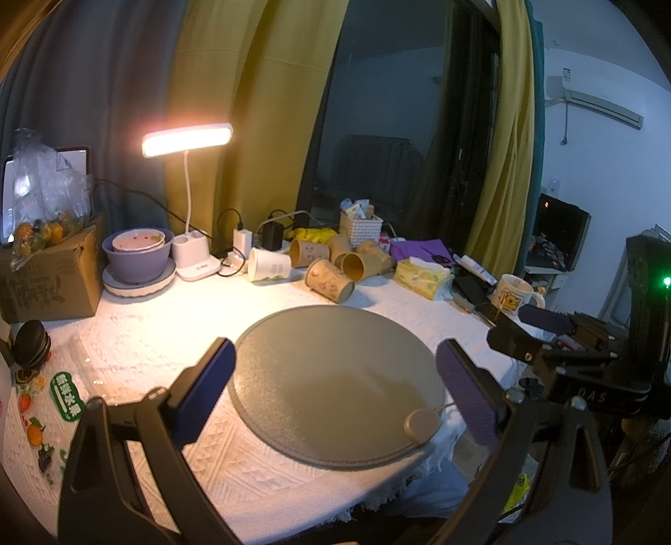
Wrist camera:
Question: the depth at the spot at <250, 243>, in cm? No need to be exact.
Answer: Approx. 58 cm

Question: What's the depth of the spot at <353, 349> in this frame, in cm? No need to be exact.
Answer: Approx. 39 cm

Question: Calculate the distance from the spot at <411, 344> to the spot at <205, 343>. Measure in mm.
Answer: Approx. 333 mm

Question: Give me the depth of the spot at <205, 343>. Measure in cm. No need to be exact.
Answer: Approx. 34 cm

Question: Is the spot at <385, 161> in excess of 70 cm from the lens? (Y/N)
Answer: Y

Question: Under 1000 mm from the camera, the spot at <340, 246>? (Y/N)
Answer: Y

